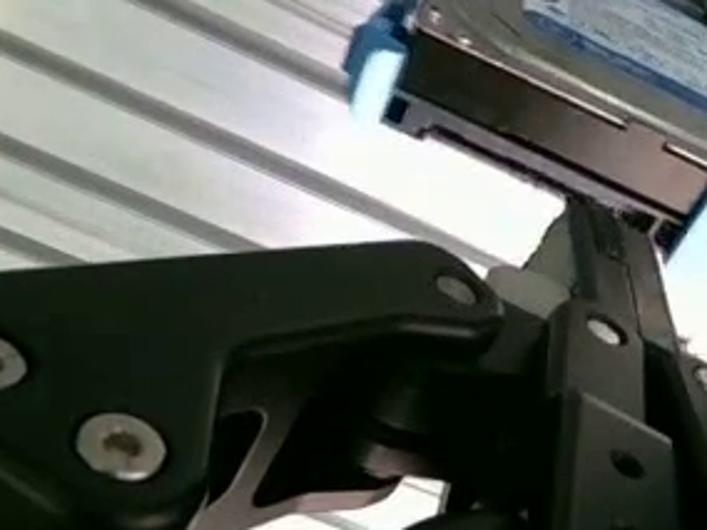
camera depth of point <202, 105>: 37.7 centimetres
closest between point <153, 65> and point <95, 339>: Point <95, 339>
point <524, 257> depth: 38.2 centimetres
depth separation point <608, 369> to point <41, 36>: 26.7 centimetres
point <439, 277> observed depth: 11.4 centimetres
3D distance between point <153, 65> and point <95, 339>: 30.2 centimetres
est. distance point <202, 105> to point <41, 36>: 6.0 centimetres
